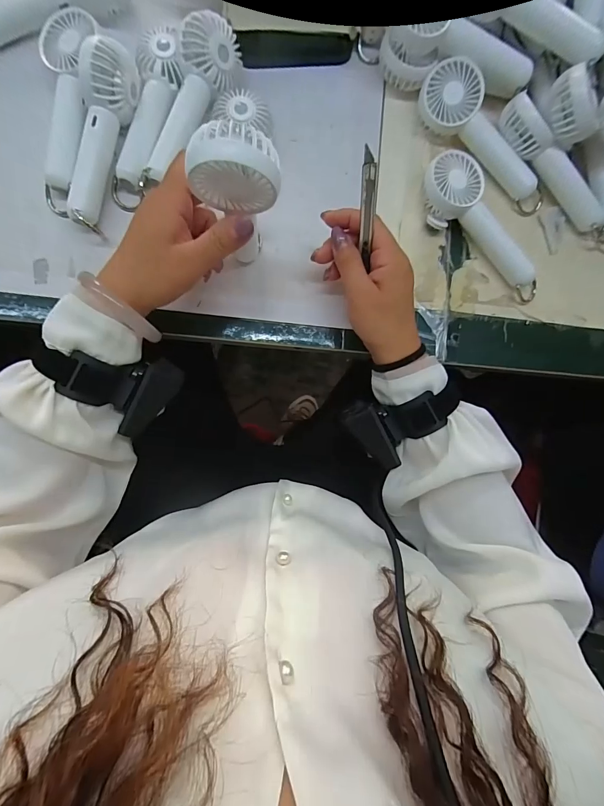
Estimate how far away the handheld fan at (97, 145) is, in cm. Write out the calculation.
Opposite edges: (112, 38), (96, 232)
True size ≈ 16.9 cm
Size in pixels = sqrt((112 - 96)^2 + (232 - 38)^2) = 195 px
Focal length ≈ 360 px
Distance = focal length * true size / size in pixels = 360 * 16.9 / 195 = 31.2 cm
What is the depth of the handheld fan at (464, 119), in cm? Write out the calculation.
Opposite edges: (441, 60), (515, 202)
True size ≈ 15.7 cm
Size in pixels = sqrt((515 - 441)^2 + (202 - 60)^2) = 160 px
Distance = focal length * true size / size in pixels = 360 * 15.7 / 160 = 35.3 cm
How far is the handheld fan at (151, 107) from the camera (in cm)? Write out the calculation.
Opposite edges: (165, 25), (130, 213)
True size ≈ 17.5 cm
Size in pixels = sqrt((165 - 130)^2 + (213 - 25)^2) = 191 px
Distance = focal length * true size / size in pixels = 360 * 17.5 / 191 = 33.0 cm
